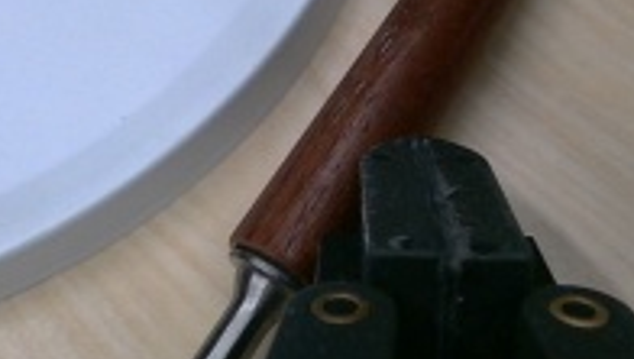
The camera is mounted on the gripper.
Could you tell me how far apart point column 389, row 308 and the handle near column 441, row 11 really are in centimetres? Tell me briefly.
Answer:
distance from point column 389, row 308 to the handle near column 441, row 11 is roughly 7.0 cm
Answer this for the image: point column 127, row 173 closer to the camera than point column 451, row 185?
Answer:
no
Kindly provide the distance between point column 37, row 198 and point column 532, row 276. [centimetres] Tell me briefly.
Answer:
From point column 37, row 198 to point column 532, row 276 it is 8.2 cm.
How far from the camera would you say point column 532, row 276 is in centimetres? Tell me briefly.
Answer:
Along the camera's viewing axis, point column 532, row 276 is 7.3 cm out.
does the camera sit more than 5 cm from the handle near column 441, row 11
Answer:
yes
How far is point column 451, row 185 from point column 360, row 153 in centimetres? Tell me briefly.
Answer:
The straight-line distance between point column 451, row 185 and point column 360, row 153 is 1.6 cm.
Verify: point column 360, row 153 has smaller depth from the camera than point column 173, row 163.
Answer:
yes
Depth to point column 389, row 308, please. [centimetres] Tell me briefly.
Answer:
The camera sees point column 389, row 308 at a depth of 7.0 cm.
